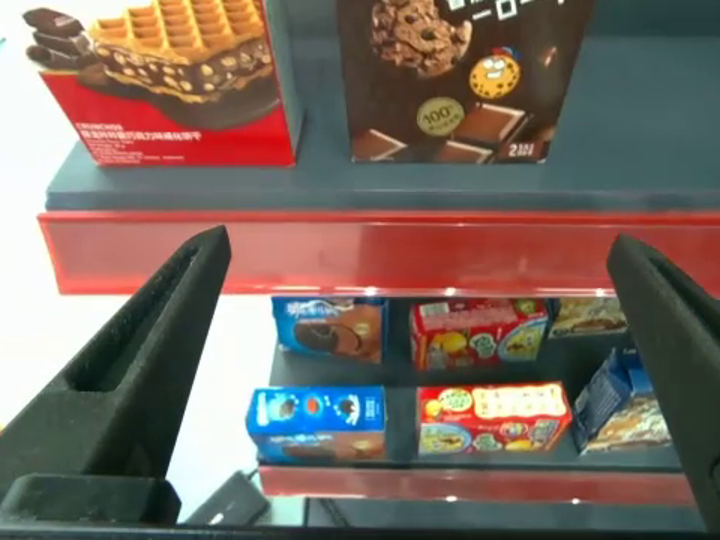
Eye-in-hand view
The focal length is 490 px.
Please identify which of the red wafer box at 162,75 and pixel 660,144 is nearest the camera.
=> The red wafer box at 162,75.
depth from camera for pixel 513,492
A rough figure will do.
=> 514 millimeters.
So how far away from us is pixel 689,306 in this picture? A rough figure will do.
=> 97 millimeters.
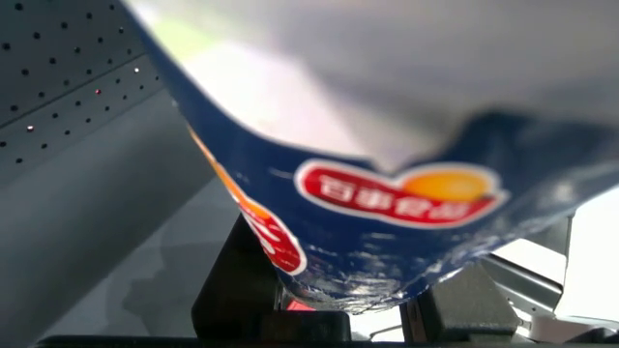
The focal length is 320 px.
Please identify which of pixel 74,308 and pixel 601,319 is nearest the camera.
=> Pixel 74,308.
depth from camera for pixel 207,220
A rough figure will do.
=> 311 millimeters.
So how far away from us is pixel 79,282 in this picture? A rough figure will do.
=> 258 millimeters.
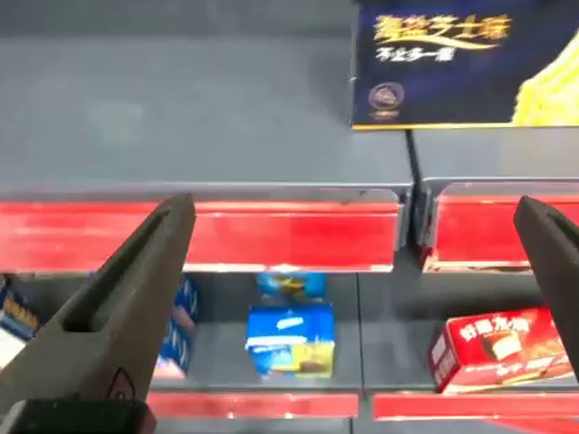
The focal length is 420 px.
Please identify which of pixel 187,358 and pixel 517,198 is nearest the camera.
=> Pixel 517,198.
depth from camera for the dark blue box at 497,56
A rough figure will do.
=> 188 millimeters.
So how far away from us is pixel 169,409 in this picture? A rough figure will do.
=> 566 millimeters.
